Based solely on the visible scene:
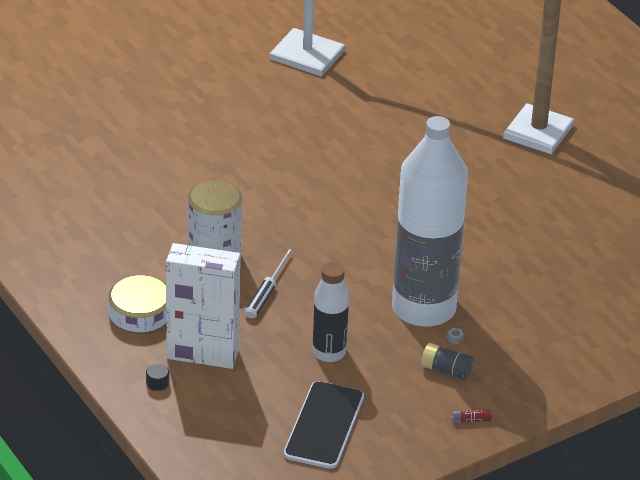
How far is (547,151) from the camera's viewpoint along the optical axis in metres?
3.808

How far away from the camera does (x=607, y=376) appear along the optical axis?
3.447m

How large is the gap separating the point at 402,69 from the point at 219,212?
0.564 meters

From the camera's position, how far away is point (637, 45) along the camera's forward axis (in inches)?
158.64

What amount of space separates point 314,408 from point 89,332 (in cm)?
33.4

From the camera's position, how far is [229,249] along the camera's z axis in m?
3.559

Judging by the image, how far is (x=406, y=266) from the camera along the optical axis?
3459 millimetres

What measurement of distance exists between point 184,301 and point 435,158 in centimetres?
37.4

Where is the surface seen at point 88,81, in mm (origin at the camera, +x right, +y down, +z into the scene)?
(-348, -238, 3911)

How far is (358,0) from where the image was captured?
409.8 cm

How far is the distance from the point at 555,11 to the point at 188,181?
57.7 cm

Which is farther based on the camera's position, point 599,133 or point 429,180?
point 599,133

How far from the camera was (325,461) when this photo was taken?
3.296 m

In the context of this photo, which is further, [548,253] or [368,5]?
[368,5]

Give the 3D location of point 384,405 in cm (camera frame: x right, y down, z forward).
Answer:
(8.4, 21.6, 339.0)

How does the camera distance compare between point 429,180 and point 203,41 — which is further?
point 203,41

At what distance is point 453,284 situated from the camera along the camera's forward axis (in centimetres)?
348.6

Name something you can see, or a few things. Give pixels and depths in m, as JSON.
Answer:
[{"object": "battery", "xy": [446, 361], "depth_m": 3.418}, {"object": "bottle", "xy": [330, 314], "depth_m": 3.397}]
